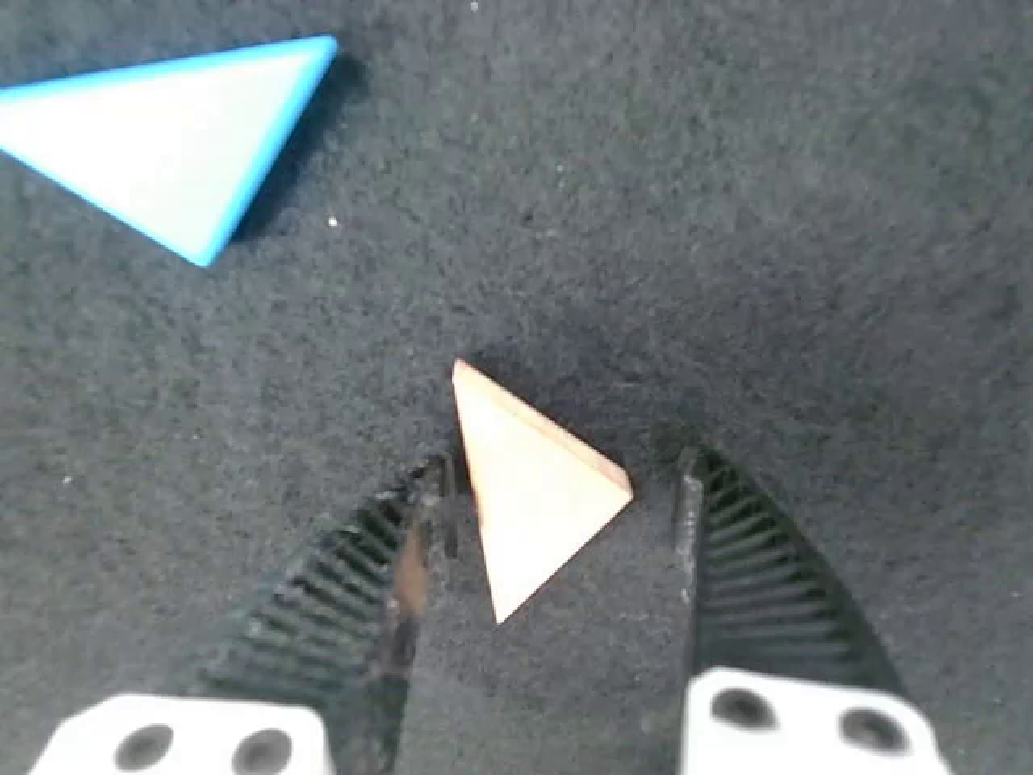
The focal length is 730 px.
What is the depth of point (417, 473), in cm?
12.1
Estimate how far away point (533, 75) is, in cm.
9.9
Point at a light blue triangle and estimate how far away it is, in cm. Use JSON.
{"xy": [168, 141], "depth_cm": 9.4}
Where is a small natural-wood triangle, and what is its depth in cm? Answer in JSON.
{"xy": [528, 486], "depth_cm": 12.1}
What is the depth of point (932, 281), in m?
0.112
